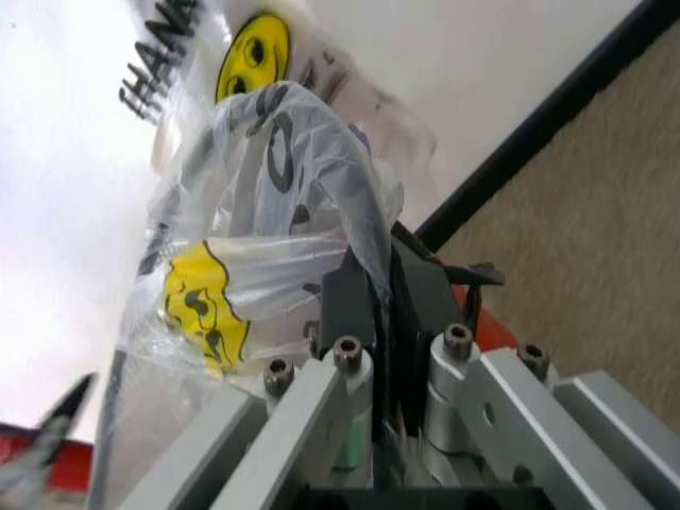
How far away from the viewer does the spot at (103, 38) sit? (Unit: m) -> About 0.349 m
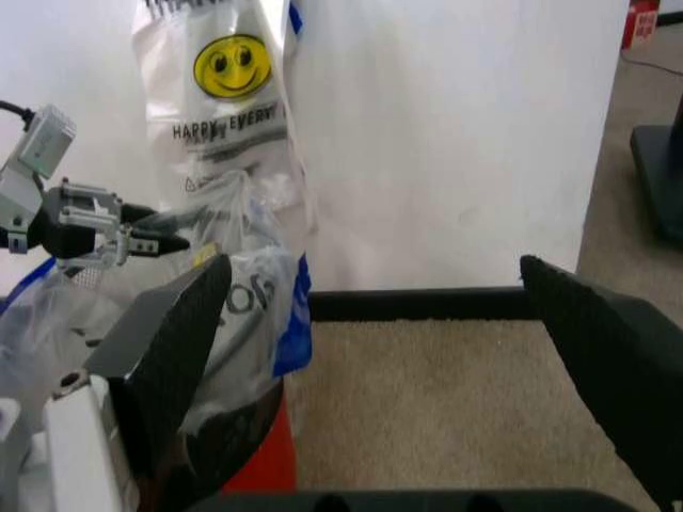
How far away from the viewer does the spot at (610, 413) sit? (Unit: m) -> About 0.086 m
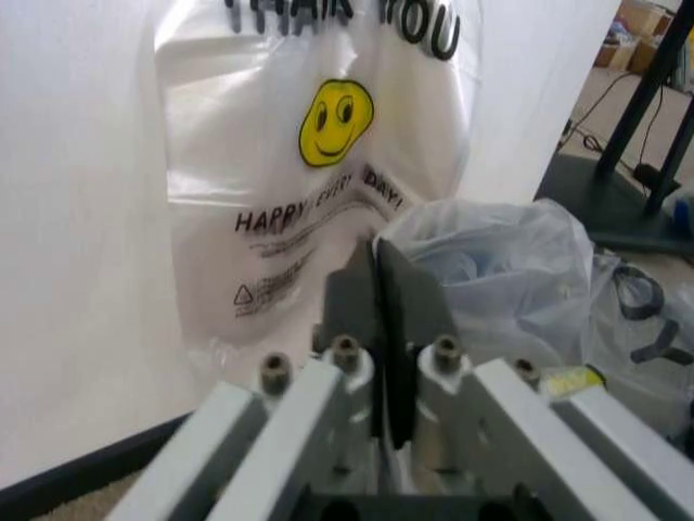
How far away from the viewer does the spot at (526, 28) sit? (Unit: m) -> About 0.450 m
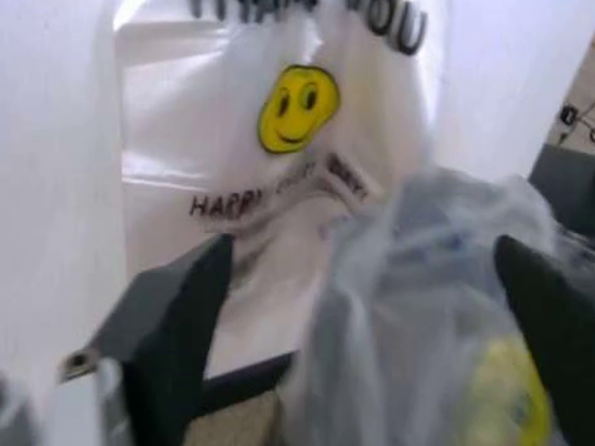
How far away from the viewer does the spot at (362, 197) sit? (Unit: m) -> About 0.430 m
